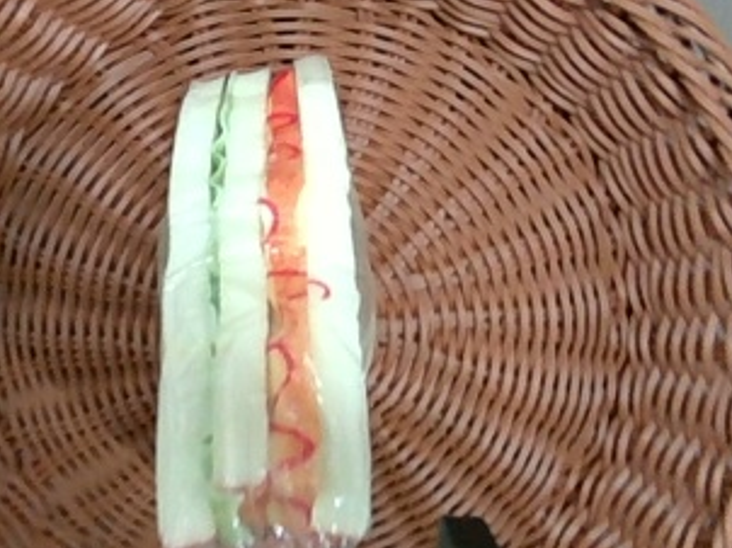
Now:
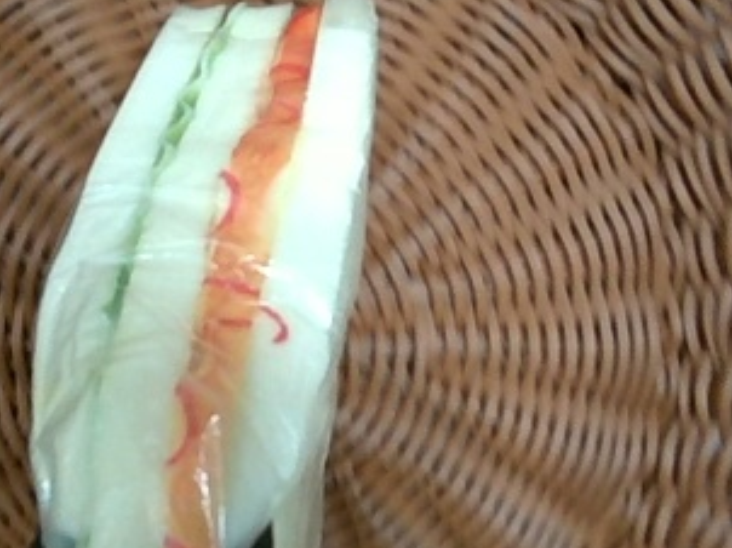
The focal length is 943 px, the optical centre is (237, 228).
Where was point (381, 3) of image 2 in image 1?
[370, 70]
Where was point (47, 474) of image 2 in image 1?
[171, 421]
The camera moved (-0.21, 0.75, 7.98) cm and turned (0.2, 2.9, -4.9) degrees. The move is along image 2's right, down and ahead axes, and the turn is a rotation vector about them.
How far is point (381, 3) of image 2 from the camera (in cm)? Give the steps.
Same point in image 1: (370, 70)
Lens distortion: small
Without the rotation = (370, 70) rotated by (-0.2, -2.9, 4.9) degrees = (334, 84)
Parallax in y = 84 - 3 = 81 px
Pixels from centre = 84 - 228 = -144 px
Depth = (focal length * move down - pixels from centre * move ahead) / parallax = (943 * 0.75 - (-144) * 7.98) / 81 = (707.25 - (-1149.12)) / 81 = 1856.37 / 81 = 22.9 cm
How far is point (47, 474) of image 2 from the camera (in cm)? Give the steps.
Same point in image 1: (171, 421)
Lens distortion: small
Without the rotation = (171, 421) rotated by (-0.2, -2.9, 4.9) degrees = (106, 417)
Parallax in x = 106 - 47 = 59 px
Pixels from centre = 106 - 237 = -131 px
Depth = (focal length * move right - pixels from centre * move ahead) / parallax = (943 * (-0.21) - (-131) * 7.98) / 59 = (-198.03 - (-1045.38)) / 59 = 847.35 / 59 = 14.4 cm
